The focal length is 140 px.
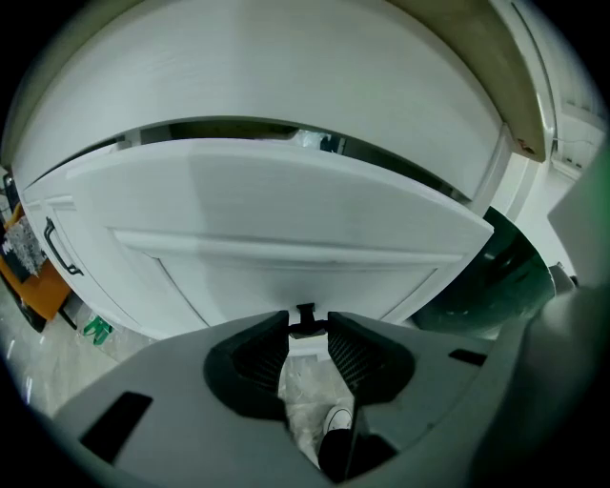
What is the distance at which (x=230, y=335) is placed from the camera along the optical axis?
2.29 inches

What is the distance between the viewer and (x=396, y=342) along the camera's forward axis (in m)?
0.051

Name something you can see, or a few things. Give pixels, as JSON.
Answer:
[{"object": "white countertop", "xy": [286, 66]}]

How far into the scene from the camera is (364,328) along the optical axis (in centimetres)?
6.8

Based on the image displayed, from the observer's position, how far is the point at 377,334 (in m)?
0.060

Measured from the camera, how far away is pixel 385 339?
0.178ft

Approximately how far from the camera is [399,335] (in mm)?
55

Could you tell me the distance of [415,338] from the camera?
1.98 inches
